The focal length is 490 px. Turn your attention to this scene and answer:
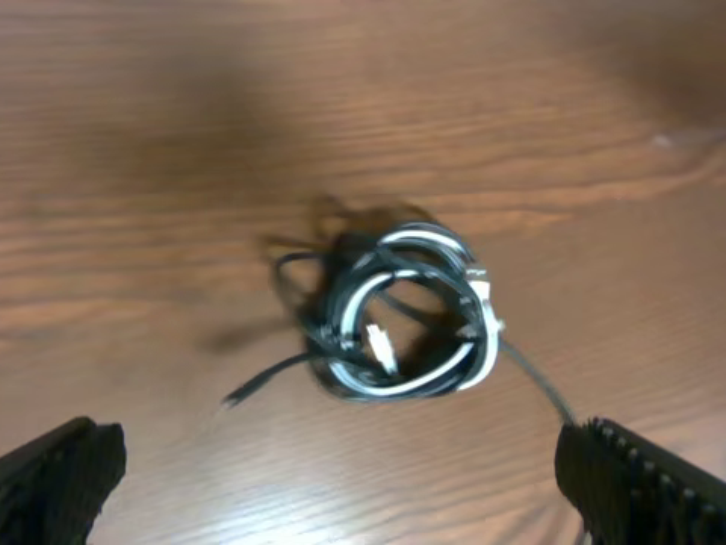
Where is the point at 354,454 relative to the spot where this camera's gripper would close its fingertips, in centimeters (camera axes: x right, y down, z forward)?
(-0.1, 7.7, 20.3)

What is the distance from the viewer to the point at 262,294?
0.985 ft

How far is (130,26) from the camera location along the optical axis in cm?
30.8

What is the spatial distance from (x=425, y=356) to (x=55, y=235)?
235mm

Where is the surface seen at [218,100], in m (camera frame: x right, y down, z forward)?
(-0.094, -0.112, 0.316)

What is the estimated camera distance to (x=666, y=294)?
0.386 meters

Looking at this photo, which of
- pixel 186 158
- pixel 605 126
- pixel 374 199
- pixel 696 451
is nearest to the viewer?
pixel 186 158

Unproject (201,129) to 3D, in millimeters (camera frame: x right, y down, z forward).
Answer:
(-103, -91, 309)

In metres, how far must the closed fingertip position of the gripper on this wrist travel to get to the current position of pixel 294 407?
0.207

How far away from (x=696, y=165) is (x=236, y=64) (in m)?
0.380

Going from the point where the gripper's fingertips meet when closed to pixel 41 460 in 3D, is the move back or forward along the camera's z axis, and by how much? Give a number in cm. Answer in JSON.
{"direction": "back", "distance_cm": 2.4}

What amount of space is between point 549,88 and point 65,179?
13.90 inches

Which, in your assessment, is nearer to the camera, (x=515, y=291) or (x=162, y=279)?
(x=162, y=279)

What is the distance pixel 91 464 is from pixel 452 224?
293 mm

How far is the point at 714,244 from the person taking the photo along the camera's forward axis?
409 mm

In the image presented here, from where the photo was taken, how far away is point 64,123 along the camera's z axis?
0.939 feet

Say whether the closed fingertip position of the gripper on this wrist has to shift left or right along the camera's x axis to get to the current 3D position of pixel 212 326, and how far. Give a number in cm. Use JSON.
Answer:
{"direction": "left", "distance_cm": 8.5}

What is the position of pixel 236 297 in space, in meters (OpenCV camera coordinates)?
(-0.077, 0.015, 0.296)

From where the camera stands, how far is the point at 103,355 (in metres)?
0.269

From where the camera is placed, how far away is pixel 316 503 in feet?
0.940

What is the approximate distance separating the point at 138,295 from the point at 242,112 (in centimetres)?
13.5

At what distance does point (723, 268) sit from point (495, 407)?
0.783 ft

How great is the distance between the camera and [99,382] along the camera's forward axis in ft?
0.872

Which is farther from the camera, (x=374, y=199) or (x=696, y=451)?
(x=696, y=451)

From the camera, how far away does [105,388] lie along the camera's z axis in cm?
26.6

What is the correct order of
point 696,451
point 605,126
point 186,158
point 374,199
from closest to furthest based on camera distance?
point 186,158 → point 374,199 → point 696,451 → point 605,126
